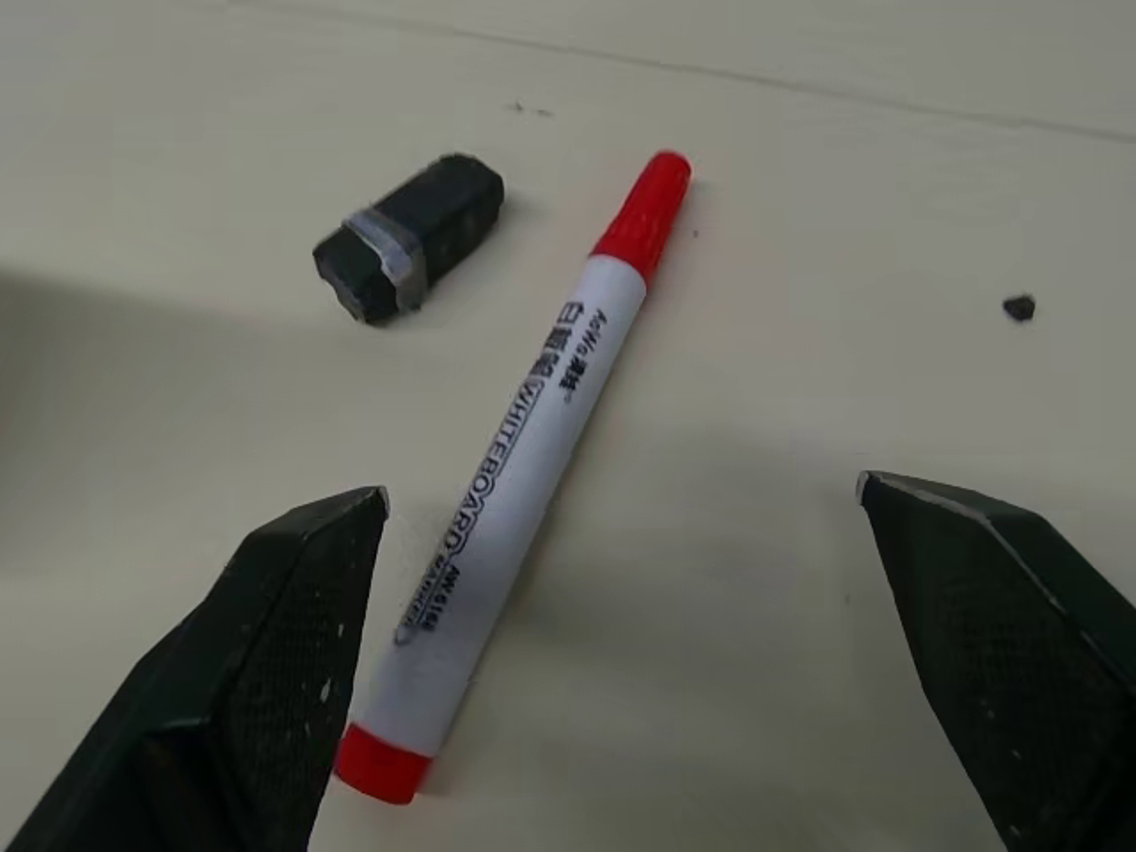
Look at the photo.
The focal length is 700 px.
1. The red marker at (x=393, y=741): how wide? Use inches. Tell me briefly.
In reality, the red marker at (x=393, y=741) is 0.5 inches wide.
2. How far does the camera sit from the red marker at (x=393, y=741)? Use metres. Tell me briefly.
In this image, the depth of the red marker at (x=393, y=741) is roughly 0.105 metres.
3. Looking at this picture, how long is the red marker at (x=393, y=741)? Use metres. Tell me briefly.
The longest side of the red marker at (x=393, y=741) is approximately 0.135 metres.
